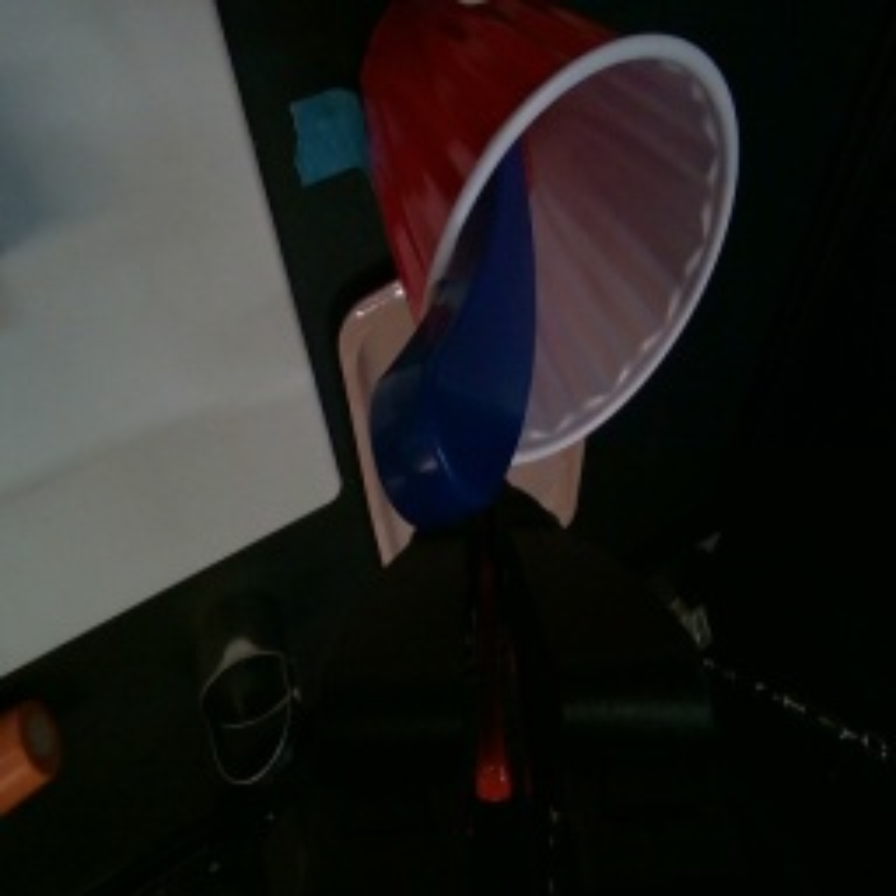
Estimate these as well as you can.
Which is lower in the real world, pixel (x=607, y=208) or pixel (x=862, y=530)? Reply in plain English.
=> The one that's lower is pixel (x=607, y=208).
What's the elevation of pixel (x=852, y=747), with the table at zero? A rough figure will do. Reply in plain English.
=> Pixel (x=852, y=747) is 193 mm above the table.
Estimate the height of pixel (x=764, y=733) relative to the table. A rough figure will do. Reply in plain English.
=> Pixel (x=764, y=733) is 145 mm above the table.
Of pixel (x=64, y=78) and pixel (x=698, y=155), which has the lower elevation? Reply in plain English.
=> The one that's lower is pixel (x=64, y=78).
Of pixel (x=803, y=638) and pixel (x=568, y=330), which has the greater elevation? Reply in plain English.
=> Of pixel (x=803, y=638) and pixel (x=568, y=330), pixel (x=803, y=638) is higher.
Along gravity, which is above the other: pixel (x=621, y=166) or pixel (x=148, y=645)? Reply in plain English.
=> Of pixel (x=621, y=166) and pixel (x=148, y=645), pixel (x=621, y=166) is higher.
